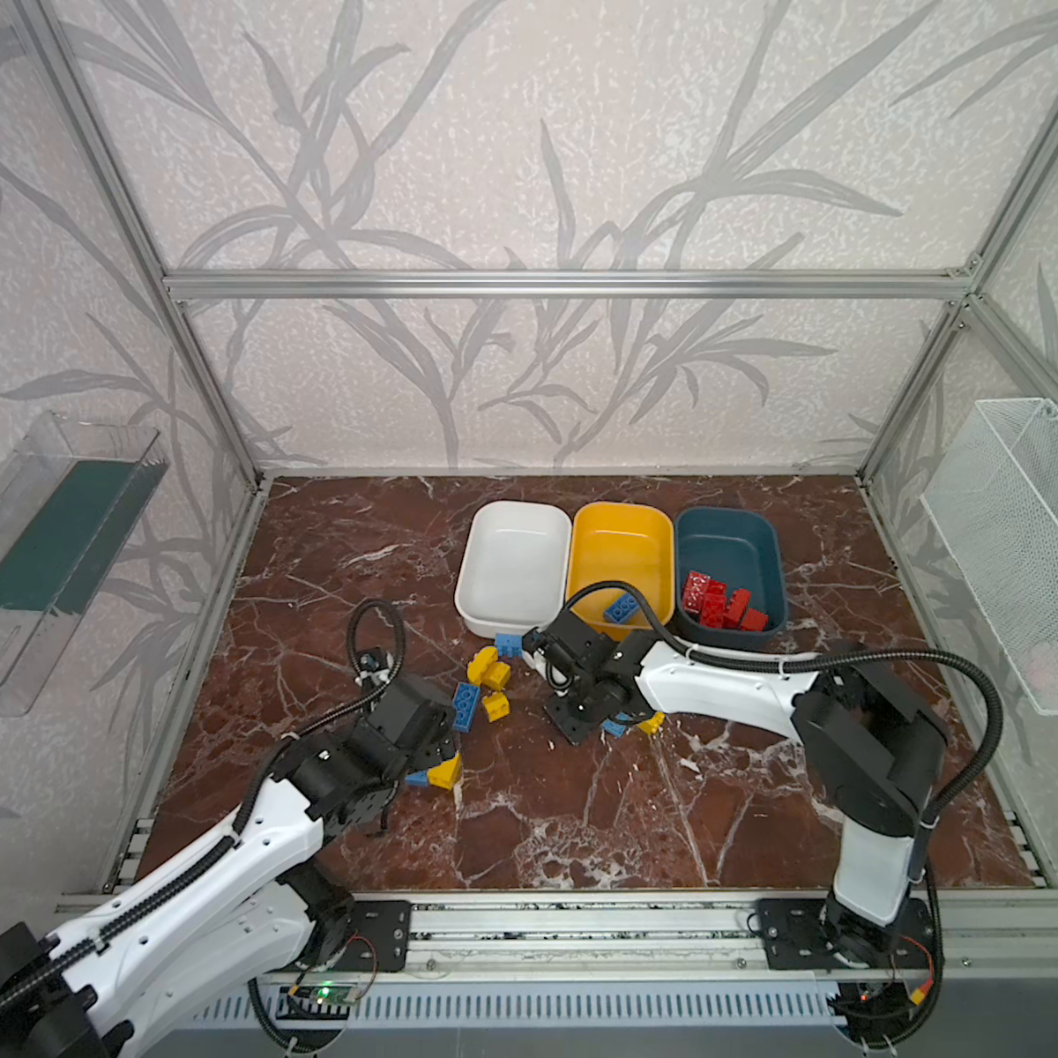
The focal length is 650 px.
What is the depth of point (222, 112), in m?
0.803
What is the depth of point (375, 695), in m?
0.626
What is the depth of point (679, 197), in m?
0.891
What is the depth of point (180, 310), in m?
0.979
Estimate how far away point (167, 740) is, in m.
0.939
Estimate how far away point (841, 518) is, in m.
1.167
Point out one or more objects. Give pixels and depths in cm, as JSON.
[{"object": "right wiring bundle", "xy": [878, 1011], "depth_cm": 73.8}, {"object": "yellow square brick beside curved", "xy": [496, 675], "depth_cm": 94.5}, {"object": "left circuit board with wires", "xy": [316, 1000], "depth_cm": 71.7}]
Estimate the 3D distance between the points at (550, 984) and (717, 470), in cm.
88.3
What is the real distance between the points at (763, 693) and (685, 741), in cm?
40.3
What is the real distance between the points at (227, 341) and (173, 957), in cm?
87.8
